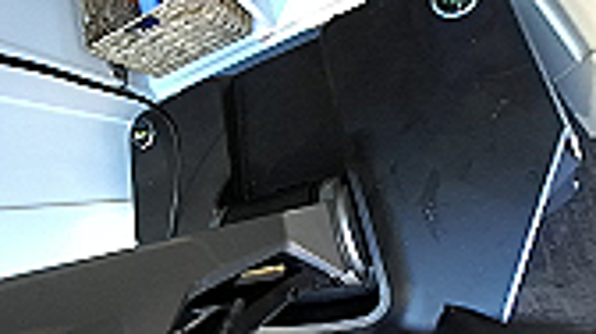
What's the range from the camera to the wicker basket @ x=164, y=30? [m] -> Depth: 0.629 meters.
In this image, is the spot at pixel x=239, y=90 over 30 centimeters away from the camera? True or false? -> True.
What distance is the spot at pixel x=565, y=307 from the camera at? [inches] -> It's roughly 21.7 inches from the lens.
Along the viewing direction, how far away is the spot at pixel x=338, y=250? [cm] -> It's 31.0 centimeters away.
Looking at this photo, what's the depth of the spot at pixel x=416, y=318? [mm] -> I'd say 351 millimeters.
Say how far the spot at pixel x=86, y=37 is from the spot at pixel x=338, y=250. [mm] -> Best guess: 700 millimeters.
